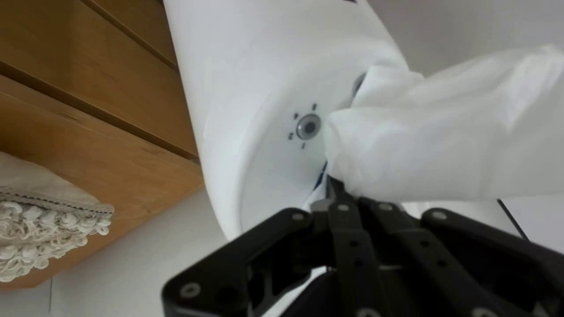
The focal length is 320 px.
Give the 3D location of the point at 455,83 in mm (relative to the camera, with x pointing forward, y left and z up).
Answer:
(160, -85, 37)

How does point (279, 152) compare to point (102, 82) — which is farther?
point (102, 82)

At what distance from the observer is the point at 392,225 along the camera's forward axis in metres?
0.113

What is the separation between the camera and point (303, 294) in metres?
0.086

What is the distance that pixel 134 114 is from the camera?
462 mm

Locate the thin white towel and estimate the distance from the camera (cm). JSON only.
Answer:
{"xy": [441, 136], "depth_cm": 15.5}

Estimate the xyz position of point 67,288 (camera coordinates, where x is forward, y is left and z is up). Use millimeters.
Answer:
(744, 498, -297)

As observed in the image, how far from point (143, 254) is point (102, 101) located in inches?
14.94

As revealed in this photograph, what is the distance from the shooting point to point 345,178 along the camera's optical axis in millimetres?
154

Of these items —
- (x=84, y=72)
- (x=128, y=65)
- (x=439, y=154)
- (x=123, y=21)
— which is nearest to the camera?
(x=439, y=154)

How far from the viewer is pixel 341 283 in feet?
0.256

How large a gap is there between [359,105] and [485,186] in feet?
0.243

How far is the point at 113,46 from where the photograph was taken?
511 millimetres

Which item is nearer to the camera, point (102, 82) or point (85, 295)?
point (102, 82)

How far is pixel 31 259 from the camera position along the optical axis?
0.331 meters

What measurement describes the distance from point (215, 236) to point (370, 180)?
507 mm

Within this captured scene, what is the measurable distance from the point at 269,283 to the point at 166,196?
0.486 meters

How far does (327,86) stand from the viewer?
154mm
